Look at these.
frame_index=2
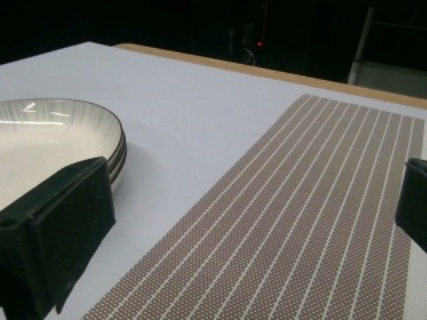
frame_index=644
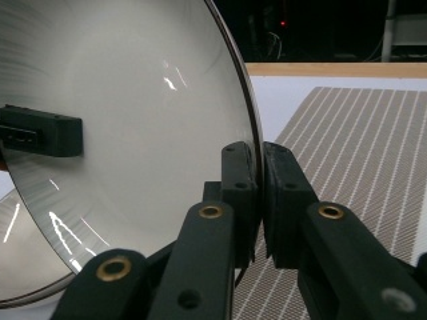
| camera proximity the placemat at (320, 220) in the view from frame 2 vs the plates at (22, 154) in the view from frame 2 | The placemat |
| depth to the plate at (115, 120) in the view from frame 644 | 16.8cm |
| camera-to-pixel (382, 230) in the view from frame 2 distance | 20.0cm |
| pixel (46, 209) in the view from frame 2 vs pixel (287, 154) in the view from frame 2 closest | Pixel (46, 209) in the view from frame 2 |
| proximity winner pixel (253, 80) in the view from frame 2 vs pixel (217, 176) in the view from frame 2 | Pixel (217, 176) in the view from frame 2 |
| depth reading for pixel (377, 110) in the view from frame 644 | 31.9cm |
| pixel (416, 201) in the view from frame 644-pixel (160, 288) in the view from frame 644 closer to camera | Pixel (160, 288) in the view from frame 644 |
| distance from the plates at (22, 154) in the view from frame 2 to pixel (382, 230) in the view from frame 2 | 30.9cm |
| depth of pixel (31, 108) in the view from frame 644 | 17.8cm |
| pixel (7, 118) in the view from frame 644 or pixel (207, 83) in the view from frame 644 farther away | Pixel (7, 118) in the view from frame 644 |
